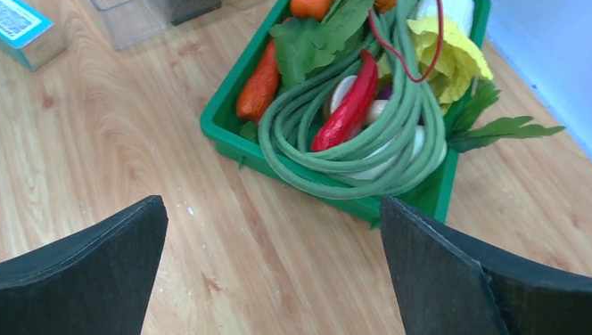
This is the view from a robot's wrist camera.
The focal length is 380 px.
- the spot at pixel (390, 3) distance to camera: 48.7 centimeters
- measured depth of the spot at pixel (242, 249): 37.1 centimeters
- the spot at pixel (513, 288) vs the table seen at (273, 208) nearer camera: The spot at pixel (513, 288)
